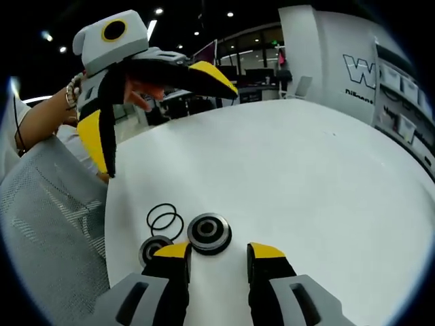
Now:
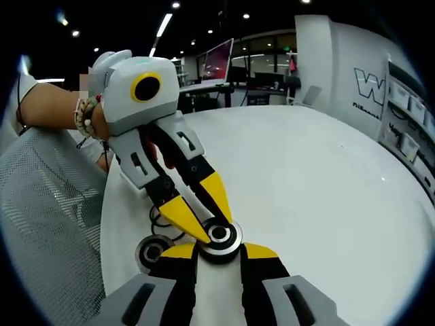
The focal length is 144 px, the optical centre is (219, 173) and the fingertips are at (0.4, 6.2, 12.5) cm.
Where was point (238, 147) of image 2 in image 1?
[229, 146]
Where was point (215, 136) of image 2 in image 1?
[208, 137]
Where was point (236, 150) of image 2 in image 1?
[227, 149]
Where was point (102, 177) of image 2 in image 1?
[103, 188]
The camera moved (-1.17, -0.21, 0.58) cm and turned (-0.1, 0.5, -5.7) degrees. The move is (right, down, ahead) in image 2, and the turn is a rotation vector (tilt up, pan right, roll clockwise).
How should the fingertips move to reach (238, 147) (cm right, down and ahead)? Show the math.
Match in image 1: (229, 146)
Lens distortion: small
Corrected for the turn = (229, 146) rotated by (0.1, -0.5, 5.7) degrees = (230, 147)
Parallax in x = 230 - 238 = -8 px, too small to triangulate
Depth by eye: about 29.2 cm
Right of the camera = (x - centre x) * depth / focal length = (238 - 219) * 29.2 / 144 = 3.9 cm
Down from the camera = (y - centre y) * depth / focal length = (147 - 173) * 29.2 / 144 = -5.3 cm
Offset = (right, down, depth) - fingertips = (3.9, -5.3, 29.2) - (0.4, 6.2, 12.5) = (3.5, -11.5, 16.7) cm
If I closed now, would that point be between the fingertips? no
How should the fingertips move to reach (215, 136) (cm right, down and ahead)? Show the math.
Match in image 1: (208, 137)
Lens distortion: small
Corrected for the turn = (208, 137) rotated by (0.1, -0.5, 5.7) degrees = (210, 136)
Parallax in x = 210 - 215 = -5 px, too small to triangulate
Depth by eye: about 34.3 cm
Right of the camera: about -1.0 cm
Down from the camera: about -9.1 cm
Offset = (right, down, depth) - fingertips = (-1.0, -9.1, 34.3) - (0.4, 6.2, 12.5) = (-1.4, -15.3, 21.8) cm
If I closed now, would that point be between the fingertips? no
